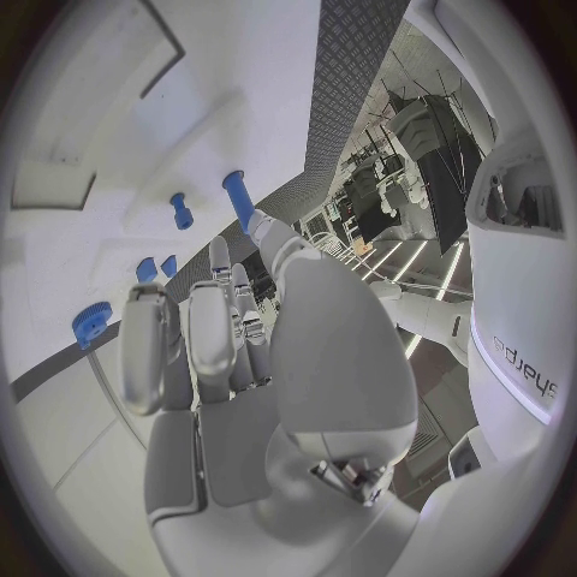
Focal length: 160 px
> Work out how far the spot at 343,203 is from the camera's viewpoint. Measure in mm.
Around 2479 mm
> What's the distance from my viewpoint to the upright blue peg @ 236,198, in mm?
Around 126 mm
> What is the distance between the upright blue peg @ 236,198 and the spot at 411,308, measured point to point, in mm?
Around 446 mm
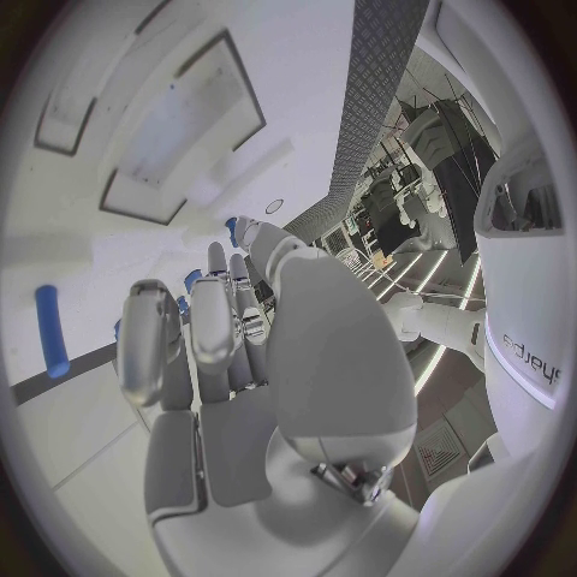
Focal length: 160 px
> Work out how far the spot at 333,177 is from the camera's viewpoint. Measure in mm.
Around 211 mm
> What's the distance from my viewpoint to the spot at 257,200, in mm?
Around 146 mm
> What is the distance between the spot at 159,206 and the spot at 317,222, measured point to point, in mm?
Around 388 mm
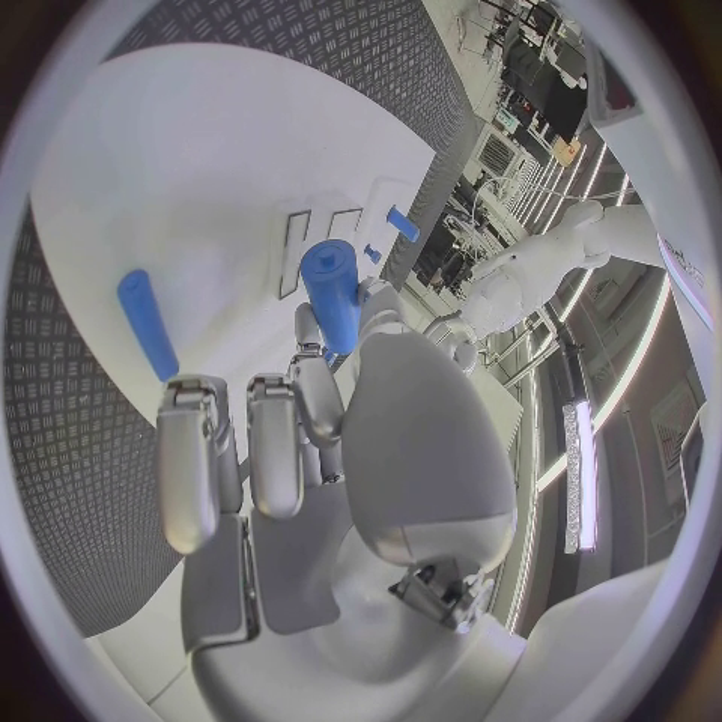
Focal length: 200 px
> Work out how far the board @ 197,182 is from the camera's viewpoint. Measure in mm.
Around 58 mm
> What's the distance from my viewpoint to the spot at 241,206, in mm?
Around 84 mm
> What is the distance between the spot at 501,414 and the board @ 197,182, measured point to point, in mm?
Around 1432 mm
